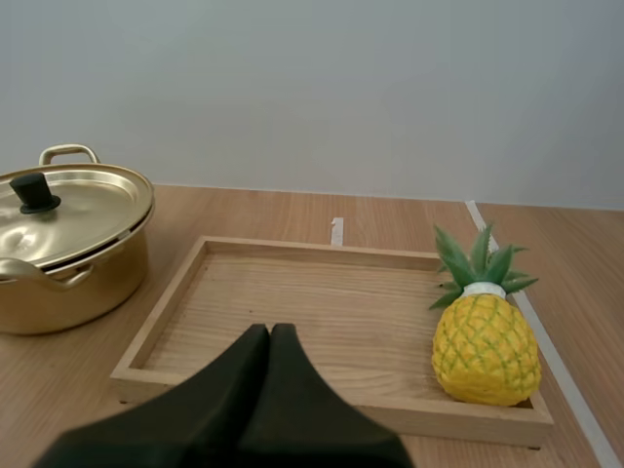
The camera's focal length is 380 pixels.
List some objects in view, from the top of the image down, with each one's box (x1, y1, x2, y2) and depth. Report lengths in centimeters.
- gold pot with lid: [0, 144, 154, 334]; 25.5 cm
- yellow toy pineapple: [431, 226, 541, 406]; 20.6 cm
- wooden tray: [111, 237, 553, 448]; 29.6 cm

